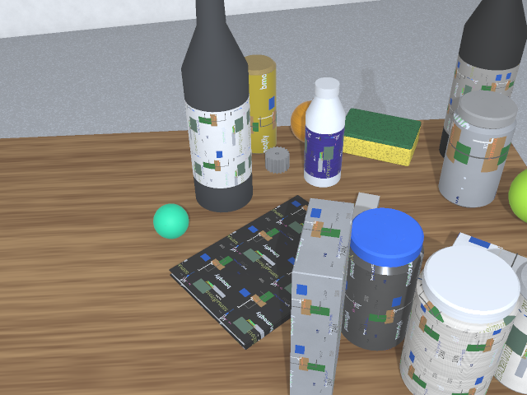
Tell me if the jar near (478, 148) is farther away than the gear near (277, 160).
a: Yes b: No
b: No
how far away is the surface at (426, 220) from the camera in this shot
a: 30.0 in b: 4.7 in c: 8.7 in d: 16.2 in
a: 30.0 in
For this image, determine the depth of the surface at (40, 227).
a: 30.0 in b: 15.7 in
a: 30.0 in
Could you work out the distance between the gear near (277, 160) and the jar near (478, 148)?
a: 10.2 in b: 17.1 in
a: 10.2 in
